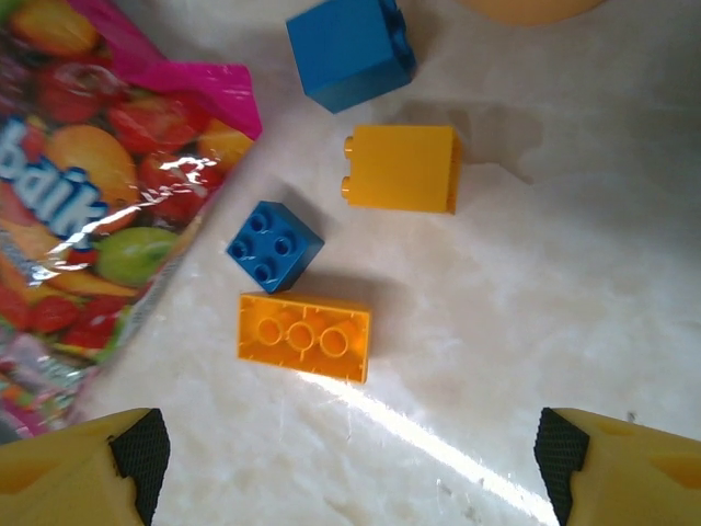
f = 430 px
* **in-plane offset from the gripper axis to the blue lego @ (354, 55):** 0.001 m right / 0.074 m up
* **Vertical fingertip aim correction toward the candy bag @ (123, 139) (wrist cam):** Up
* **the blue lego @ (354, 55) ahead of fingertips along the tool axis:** 0.114 m
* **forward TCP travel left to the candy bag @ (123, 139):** 0.120 m
